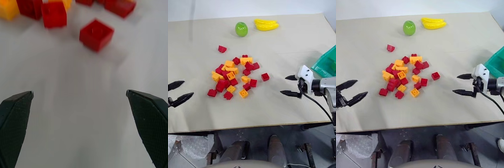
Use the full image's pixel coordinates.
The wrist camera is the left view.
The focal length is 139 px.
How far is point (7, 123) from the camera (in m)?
0.064
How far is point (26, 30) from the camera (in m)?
0.209
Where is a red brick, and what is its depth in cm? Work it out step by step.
Pixel: (97, 33)
Edges: (84, 45), (105, 24)
Size in pixels = √((105 − 84)² + (45 − 24)²) = 30 px
Actual size ≈ 4.0 cm
Depth = focal length × actual size ÷ size in pixels = 139 × 4.0 ÷ 30 = 18.5 cm
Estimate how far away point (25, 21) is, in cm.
21.8
